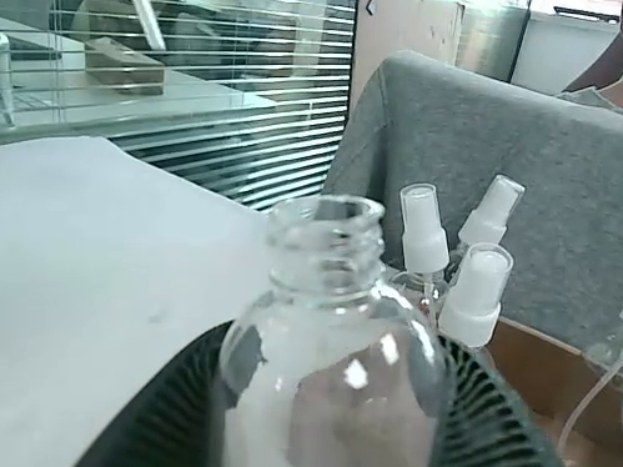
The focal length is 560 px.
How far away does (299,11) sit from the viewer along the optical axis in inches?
48.77

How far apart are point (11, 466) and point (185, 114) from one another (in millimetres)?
885

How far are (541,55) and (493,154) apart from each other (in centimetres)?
230.0

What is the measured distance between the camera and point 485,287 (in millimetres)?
213

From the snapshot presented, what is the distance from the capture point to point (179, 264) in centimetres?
48.4

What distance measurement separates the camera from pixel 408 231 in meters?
0.28

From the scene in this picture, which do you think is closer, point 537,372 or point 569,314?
point 537,372

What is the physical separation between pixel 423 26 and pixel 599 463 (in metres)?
1.15

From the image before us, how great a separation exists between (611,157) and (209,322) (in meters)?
0.31

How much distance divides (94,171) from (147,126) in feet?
1.34

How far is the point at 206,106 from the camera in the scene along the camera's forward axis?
1.12m

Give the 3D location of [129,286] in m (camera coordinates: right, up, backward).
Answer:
(-0.140, -0.041, -0.441)

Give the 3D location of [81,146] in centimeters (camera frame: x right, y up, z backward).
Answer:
(-28.4, 10.7, -71.8)

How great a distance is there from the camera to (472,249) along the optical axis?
224 mm

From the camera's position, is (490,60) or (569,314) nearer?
(569,314)

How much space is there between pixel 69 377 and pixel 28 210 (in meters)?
0.25

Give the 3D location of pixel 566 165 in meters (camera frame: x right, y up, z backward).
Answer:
(0.191, 0.051, -0.415)

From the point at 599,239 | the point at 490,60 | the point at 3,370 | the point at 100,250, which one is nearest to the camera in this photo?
the point at 3,370

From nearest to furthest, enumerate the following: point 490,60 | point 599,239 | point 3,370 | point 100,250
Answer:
point 3,370
point 599,239
point 100,250
point 490,60

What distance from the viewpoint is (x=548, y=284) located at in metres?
0.44

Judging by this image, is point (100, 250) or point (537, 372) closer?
point (537, 372)

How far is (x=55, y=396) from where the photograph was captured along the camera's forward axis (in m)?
0.32

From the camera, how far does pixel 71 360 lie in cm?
35.3
